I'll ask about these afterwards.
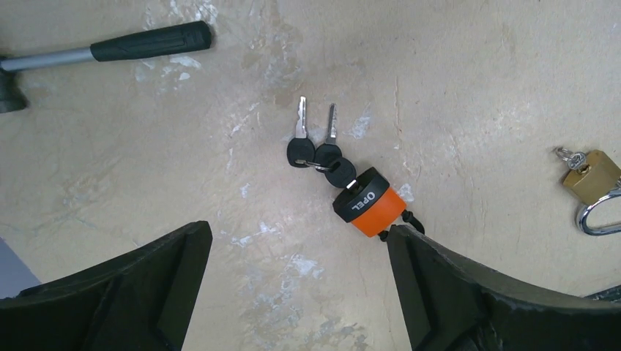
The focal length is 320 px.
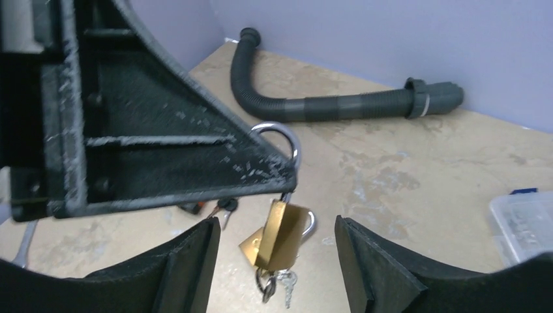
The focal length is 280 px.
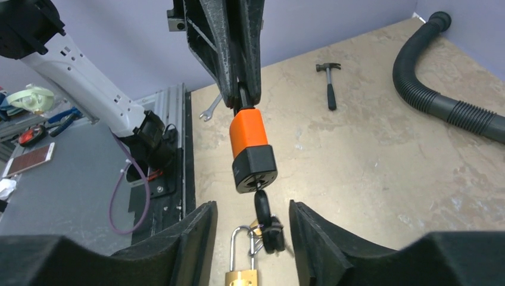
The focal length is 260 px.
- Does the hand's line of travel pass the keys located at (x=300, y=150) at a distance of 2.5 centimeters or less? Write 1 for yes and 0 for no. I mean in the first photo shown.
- 0
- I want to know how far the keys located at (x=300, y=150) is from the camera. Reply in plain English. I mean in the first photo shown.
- It's 24.9 centimeters away.
